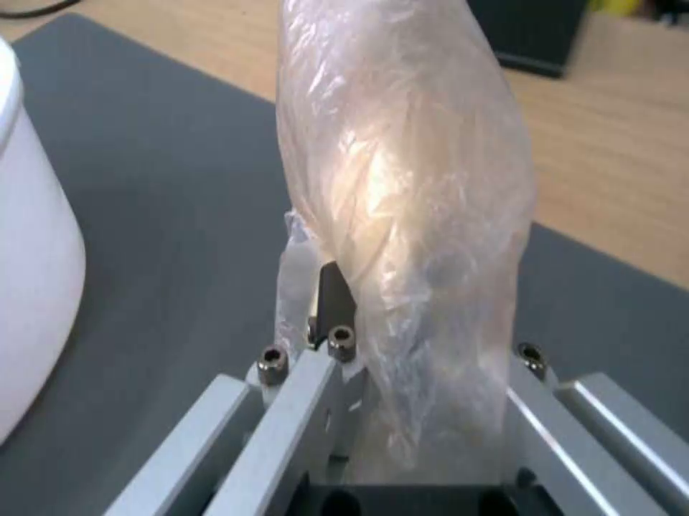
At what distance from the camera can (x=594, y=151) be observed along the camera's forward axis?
0.238 m

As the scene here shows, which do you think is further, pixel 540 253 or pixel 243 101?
pixel 243 101

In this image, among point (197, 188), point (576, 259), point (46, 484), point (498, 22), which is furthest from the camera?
point (498, 22)

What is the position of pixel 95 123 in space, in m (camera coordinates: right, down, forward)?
(-0.212, -0.087, 0.292)

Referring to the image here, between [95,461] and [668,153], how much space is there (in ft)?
1.196

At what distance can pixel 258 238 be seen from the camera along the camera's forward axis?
0.220 meters

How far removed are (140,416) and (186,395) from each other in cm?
2.3

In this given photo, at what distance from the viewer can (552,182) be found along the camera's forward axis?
22.7 cm

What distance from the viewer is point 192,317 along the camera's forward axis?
19.7 cm

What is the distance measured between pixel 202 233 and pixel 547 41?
29.6 centimetres

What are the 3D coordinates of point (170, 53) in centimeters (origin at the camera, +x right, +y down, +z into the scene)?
(-17.3, -15.2, 34.1)

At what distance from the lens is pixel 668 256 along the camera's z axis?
7.65 inches

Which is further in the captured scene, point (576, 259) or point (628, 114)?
point (628, 114)

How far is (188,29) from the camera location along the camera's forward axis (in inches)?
14.34

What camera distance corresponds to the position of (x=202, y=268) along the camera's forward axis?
0.697 ft

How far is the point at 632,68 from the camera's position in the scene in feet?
0.927

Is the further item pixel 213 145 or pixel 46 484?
pixel 213 145

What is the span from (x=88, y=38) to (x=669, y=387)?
0.517m

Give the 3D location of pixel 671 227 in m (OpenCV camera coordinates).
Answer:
(0.190, -0.015, 0.204)

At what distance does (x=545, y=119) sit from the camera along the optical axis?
0.845ft

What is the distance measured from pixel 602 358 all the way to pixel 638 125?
0.160m

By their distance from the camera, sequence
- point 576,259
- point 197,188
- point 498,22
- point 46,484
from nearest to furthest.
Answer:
point 46,484 → point 576,259 → point 197,188 → point 498,22

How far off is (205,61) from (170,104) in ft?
0.179
